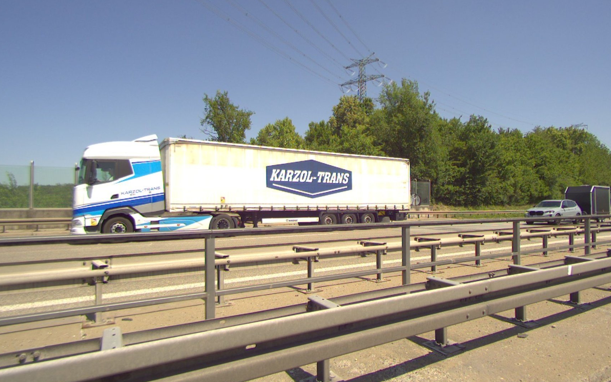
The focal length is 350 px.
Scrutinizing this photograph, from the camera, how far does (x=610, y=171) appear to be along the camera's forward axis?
80.5 m

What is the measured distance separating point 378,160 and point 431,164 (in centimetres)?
2073

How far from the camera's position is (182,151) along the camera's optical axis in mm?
14284

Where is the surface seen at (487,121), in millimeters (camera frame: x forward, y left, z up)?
(50845, -26196, 9584)

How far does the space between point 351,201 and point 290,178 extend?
386 centimetres

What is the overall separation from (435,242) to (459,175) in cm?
4057

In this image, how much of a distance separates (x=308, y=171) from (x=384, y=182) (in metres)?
5.10

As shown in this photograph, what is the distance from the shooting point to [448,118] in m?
49.3

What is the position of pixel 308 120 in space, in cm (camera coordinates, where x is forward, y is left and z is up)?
(4492, -37, 858)

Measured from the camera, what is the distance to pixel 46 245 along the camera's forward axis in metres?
11.1

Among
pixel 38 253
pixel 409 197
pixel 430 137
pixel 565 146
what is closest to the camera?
pixel 38 253

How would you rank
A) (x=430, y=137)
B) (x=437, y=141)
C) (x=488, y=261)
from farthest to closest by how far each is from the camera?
(x=437, y=141) → (x=430, y=137) → (x=488, y=261)

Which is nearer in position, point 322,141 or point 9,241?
point 9,241

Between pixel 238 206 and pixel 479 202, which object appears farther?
pixel 479 202

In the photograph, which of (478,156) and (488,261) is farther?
(478,156)

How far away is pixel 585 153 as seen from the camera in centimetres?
7673

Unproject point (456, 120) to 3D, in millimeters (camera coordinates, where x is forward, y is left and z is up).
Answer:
(48444, -20629, 9268)

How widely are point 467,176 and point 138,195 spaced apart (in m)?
39.8

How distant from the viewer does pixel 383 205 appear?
65.7ft

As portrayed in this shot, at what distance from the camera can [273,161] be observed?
16.4 metres

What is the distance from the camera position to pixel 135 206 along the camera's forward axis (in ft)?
43.8

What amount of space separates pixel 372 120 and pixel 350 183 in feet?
69.6

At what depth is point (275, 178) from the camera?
16.4 meters
